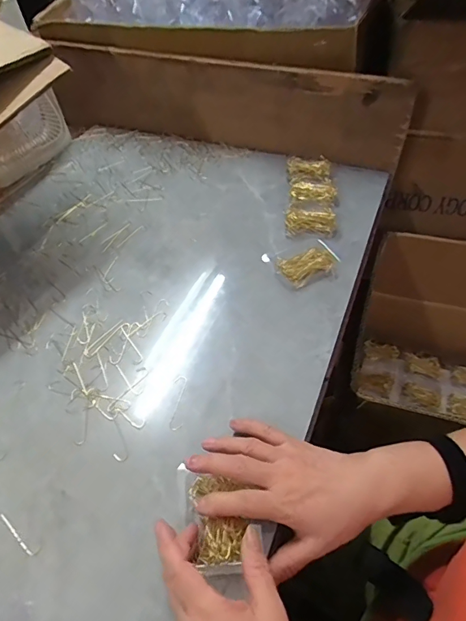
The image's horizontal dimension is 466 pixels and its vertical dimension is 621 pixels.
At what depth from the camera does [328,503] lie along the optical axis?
34.6 cm

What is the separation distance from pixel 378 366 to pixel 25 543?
0.730 meters

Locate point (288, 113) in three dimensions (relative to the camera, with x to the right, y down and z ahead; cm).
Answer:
(9.6, -34.2, 72.2)

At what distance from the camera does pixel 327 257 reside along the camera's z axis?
1.839ft

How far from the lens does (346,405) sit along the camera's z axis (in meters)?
0.547

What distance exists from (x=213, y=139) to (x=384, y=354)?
586 mm

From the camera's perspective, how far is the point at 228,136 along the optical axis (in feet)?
2.698

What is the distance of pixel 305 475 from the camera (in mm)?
359

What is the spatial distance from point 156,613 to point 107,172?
0.693 m

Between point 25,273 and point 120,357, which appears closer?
point 120,357

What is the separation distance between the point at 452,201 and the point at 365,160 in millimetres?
188

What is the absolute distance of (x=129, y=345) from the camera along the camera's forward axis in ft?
1.664

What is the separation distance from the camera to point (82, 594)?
0.350 meters

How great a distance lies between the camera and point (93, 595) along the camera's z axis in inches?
13.76

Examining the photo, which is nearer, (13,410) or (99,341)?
(13,410)

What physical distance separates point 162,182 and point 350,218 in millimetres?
335

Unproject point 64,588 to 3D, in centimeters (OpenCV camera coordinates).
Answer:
(-14.4, 23.7, 35.4)

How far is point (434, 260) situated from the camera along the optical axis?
73.2cm

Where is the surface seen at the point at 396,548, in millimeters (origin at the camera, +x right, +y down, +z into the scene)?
(203, 296, 516)

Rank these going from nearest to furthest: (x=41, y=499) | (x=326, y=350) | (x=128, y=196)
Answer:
(x=41, y=499)
(x=326, y=350)
(x=128, y=196)

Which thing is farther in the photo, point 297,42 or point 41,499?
point 297,42

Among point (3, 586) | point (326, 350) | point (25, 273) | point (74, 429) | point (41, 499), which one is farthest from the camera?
point (25, 273)

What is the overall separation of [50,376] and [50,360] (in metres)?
0.024
